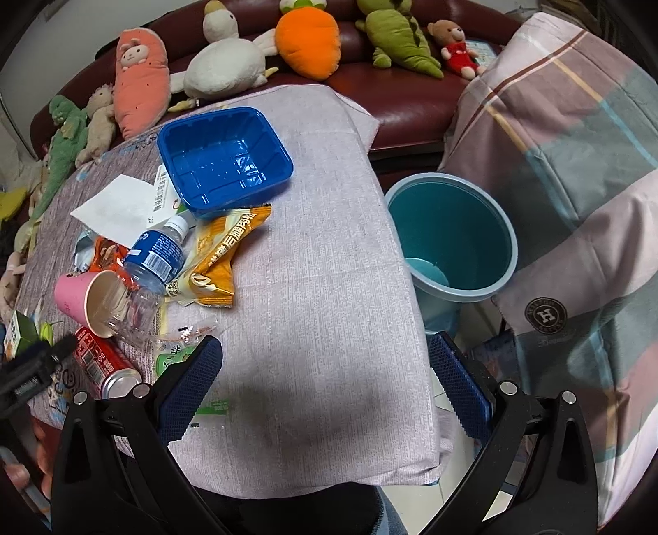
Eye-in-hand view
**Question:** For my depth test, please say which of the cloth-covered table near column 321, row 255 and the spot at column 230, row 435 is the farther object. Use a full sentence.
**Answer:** Of the cloth-covered table near column 321, row 255 and the spot at column 230, row 435, the one with the larger depth is the cloth-covered table near column 321, row 255.

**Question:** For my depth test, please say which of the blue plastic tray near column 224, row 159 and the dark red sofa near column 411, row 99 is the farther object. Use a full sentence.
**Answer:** Of the blue plastic tray near column 224, row 159 and the dark red sofa near column 411, row 99, the one with the larger depth is the dark red sofa.

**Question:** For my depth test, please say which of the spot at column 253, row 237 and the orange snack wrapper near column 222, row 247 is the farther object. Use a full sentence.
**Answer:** Of the spot at column 253, row 237 and the orange snack wrapper near column 222, row 247, the one with the larger depth is the spot at column 253, row 237.

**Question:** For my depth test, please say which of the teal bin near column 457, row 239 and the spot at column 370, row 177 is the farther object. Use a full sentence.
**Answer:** Of the teal bin near column 457, row 239 and the spot at column 370, row 177, the one with the larger depth is the teal bin near column 457, row 239.

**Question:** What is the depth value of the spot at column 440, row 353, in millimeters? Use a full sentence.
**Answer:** The distance from the camera to the spot at column 440, row 353 is 93 mm.

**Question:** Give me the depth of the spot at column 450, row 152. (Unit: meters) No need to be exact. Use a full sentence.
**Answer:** From where the picture was taken, the spot at column 450, row 152 is about 0.45 m away.

